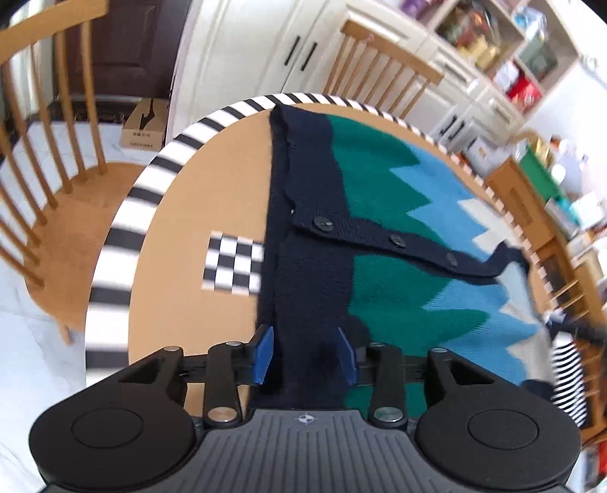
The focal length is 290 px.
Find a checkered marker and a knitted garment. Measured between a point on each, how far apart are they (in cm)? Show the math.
Checkered marker: pixel (232, 266), depth: about 21.3 cm
Knitted garment: pixel (351, 189), depth: about 32.9 cm
Difference in the image plane: about 14.2 cm
Depth difference = 32.9 - 21.3 = 11.6 cm
Straight-line distance = sqrt(difference in the image plane^2 + depth difference^2) = sqrt(14.2^2 + 11.6^2) = 18.3 cm
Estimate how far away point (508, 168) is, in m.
0.936
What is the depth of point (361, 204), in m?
0.321
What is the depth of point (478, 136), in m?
1.120
